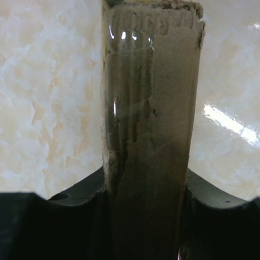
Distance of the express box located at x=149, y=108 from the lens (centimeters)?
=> 7.2 centimetres
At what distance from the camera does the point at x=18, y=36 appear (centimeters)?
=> 22.2 centimetres
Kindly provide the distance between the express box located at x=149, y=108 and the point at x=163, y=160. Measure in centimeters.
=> 2.0 centimetres
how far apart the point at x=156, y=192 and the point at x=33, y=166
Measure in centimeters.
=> 21.9 centimetres
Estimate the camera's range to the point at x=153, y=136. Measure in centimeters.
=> 7.5 centimetres
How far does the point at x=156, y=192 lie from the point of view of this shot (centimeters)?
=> 8.1 centimetres
